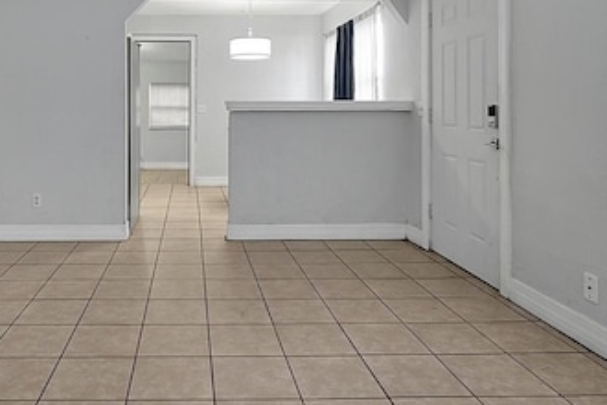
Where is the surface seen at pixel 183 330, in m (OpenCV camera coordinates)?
(-0.61, 0.64, 2.87)

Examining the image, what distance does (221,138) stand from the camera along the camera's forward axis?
28.2 feet

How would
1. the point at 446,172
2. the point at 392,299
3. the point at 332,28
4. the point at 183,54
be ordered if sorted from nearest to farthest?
the point at 392,299
the point at 446,172
the point at 332,28
the point at 183,54

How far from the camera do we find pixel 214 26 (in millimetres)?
8293

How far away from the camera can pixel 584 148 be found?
9.40 ft

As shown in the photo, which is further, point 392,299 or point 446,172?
point 446,172

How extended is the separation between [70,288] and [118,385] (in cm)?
143

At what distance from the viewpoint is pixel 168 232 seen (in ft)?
17.1

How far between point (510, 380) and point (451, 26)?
2.59 metres

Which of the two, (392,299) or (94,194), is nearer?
(392,299)

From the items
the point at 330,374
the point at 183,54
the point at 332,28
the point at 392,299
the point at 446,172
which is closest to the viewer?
the point at 330,374

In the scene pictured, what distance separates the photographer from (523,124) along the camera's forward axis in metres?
3.34

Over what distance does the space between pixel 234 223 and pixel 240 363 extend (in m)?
2.52

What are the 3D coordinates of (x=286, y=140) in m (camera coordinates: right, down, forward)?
(-0.17, -0.54, 4.99)

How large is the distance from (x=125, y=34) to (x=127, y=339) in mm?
2871

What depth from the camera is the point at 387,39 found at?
5.73 meters

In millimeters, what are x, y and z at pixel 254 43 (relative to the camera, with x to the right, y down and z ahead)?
(-599, -1924, 6743)

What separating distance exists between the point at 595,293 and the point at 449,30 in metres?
2.15

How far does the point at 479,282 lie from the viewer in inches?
154

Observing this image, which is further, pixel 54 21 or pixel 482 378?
pixel 54 21

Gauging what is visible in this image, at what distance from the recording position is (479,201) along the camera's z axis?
3944 mm

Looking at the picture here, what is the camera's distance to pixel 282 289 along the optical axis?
11.9ft

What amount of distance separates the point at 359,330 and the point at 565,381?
0.90 metres
